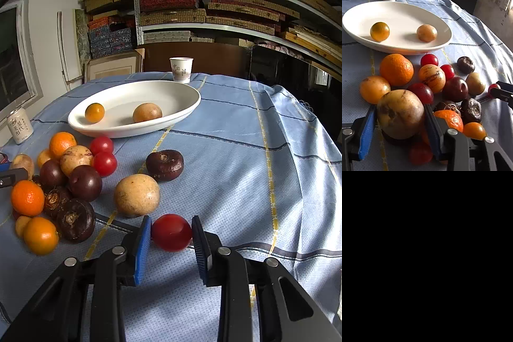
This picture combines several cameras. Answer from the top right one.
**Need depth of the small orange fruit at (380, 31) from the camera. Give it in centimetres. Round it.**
20 centimetres.

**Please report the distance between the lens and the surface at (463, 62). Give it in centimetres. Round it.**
25 centimetres.

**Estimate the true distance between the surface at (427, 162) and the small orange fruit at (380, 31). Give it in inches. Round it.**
8 inches.

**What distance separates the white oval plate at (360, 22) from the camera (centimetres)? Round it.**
24 centimetres.

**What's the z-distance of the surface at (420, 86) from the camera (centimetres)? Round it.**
16 centimetres.

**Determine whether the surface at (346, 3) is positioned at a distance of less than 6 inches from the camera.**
Nope.

